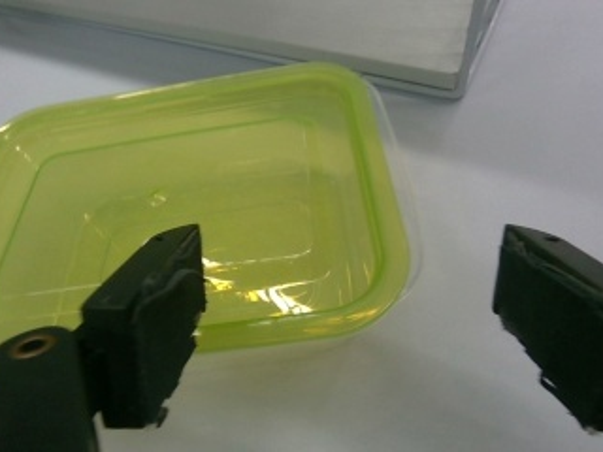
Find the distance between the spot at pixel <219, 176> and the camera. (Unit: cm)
19.9 cm
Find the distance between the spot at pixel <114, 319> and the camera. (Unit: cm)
6.4 cm
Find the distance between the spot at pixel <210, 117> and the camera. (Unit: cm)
21.8 cm
